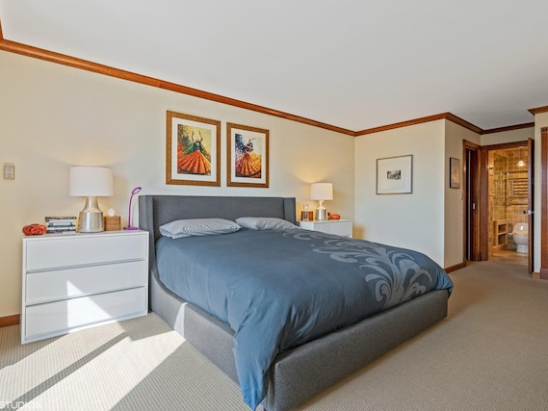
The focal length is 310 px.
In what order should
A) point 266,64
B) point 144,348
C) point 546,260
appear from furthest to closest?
point 546,260, point 266,64, point 144,348

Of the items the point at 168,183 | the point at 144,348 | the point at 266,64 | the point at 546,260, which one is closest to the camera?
the point at 144,348

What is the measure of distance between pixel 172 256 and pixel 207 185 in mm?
1342

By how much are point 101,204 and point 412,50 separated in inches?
123

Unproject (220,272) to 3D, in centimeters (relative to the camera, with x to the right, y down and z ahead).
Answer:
(-34, 42, 193)

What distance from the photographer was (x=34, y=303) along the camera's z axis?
226cm

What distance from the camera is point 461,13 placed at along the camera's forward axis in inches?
82.3

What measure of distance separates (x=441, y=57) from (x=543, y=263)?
11.1 feet

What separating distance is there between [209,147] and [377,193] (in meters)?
3.03

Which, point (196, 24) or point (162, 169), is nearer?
point (196, 24)

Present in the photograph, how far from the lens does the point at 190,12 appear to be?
6.87 feet

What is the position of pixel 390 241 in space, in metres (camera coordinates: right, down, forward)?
(1.93, 0.59, 5.12)

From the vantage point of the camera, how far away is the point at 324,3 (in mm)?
1992

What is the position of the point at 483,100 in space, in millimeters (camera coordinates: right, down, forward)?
(2602, -1302, 3840)

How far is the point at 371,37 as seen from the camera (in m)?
2.39

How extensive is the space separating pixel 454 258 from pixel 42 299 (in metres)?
5.10

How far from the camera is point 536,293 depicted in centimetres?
354

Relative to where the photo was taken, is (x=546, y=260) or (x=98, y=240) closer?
(x=98, y=240)

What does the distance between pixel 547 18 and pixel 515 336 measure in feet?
7.63

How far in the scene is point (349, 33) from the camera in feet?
7.67

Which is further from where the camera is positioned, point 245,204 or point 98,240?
point 245,204

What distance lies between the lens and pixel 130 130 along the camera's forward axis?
3.14 meters

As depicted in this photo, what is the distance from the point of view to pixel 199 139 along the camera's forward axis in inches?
144
